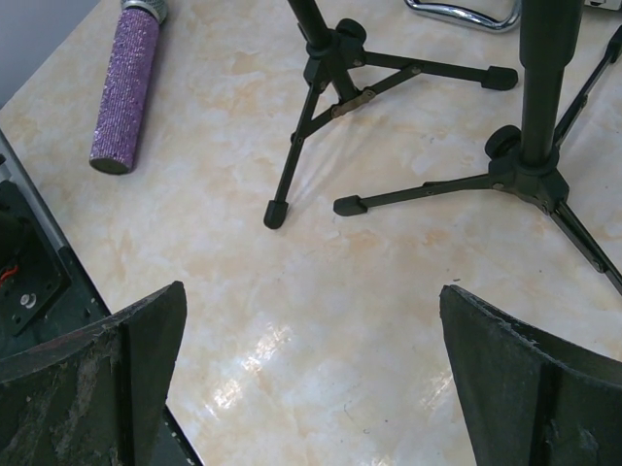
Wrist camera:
the point at <594, 86> depth (from camera) - 259 millimeters
the point at <174, 204> camera range - 372 millimeters
measured depth of the point at <129, 75> - 421 millimeters
the point at <233, 339> observed depth - 296 millimeters
depth reading for the point at <219, 394> - 285 millimeters
camera depth of the point at <200, 264> - 334 millimeters
distance camera to the point at <113, 449> - 96 millimeters
